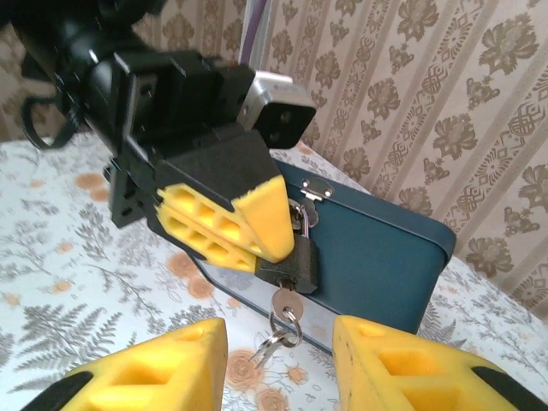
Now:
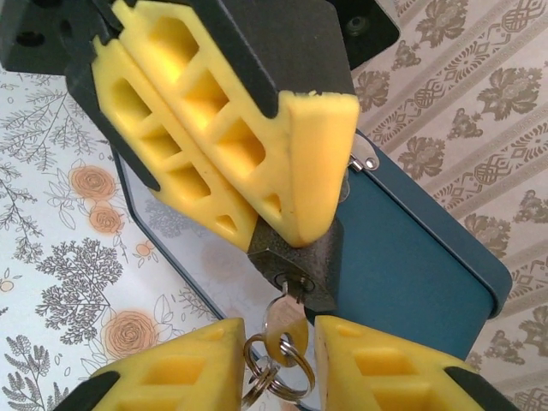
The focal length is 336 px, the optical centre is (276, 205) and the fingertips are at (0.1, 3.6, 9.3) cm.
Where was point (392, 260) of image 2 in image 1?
[359, 245]
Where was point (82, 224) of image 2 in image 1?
[185, 296]
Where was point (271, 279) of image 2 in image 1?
[273, 283]
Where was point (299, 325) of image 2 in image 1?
[294, 302]
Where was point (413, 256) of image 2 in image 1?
[375, 237]
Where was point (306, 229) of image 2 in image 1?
[276, 252]
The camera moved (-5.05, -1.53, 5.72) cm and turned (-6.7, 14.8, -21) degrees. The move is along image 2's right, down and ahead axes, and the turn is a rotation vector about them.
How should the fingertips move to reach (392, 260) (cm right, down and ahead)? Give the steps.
Match in image 1: (359, 245)
Lens distortion: small
Corrected for the turn = (359, 245) rotated by (6.7, -14.8, 21) degrees = (260, 216)
Parallax in x = 260 − 392 = -132 px
Pixels from centre = 260 − 276 = -16 px
Depth = (focal length × move right − pixels from centre × move ahead) / parallax = (336 × (-5.05) − (-16) × 5.72) / (-132) = (-1696.8 − (-91.52)) / (-132) = -1605.28 / (-132) = 12.2 cm
Right of the camera = (x − centre x) × depth / focal length = (392 − 276) × 12.2 / 336 = 4.2 cm
Down from the camera = (y − centre y) × depth / focal length = (260 − 205) × 12.2 / 336 = 2.0 cm
From the fingertips = (right, down, depth) − fingertips = (4.2, 2.0, 12.2) − (0.1, 3.6, 9.3) = (4.1, -1.6, 2.9) cm
Between the fingers? no
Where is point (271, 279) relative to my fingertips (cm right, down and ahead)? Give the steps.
Match in image 1: (273, 283)
Lens distortion: small
Corrected for the turn = (273, 283) rotated by (6.7, -14.8, 21) degrees = (165, 223)
Parallax in x = 165 − 271 = -106 px
Pixels from centre = 165 − 276 = -111 px
Depth = (focal length × move right − pixels from centre × move ahead) / parallax = (336 × (-5.05) − (-111) × 5.72) / (-106) = (-1696.8 − (-634.92)) / (-106) = -1061.88 / (-106) = 10.0 cm
Right of the camera = (x − centre x) × depth / focal length = (271 − 276) × 10.0 / 336 = -0.1 cm
Down from the camera = (y − centre y) × depth / focal length = (279 − 205) × 10.0 / 336 = 2.2 cm
From the fingertips = (right, down, depth) − fingertips = (-0.1, 2.2, 10.0) − (0.1, 3.6, 9.3) = (-0.2, -1.4, 0.7) cm
Between the fingers? maybe
